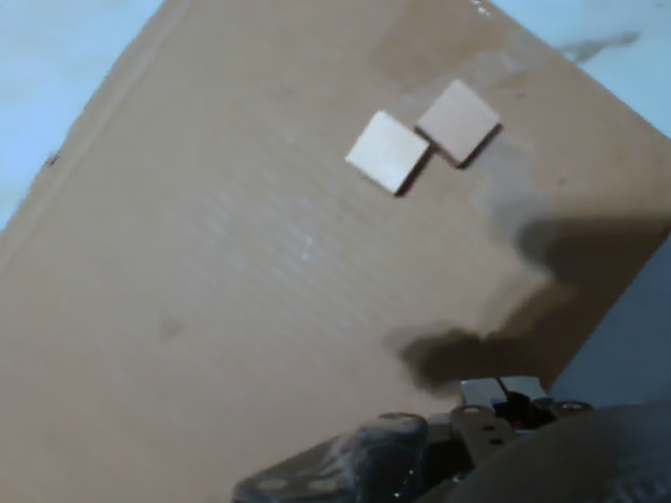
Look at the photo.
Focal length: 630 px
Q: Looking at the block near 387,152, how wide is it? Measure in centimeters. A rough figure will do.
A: 3 centimeters
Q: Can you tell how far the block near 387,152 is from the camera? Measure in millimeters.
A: 308 millimeters
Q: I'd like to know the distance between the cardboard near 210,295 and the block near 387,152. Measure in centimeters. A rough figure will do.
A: 12 centimeters
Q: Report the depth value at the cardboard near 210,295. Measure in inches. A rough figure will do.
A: 13 inches
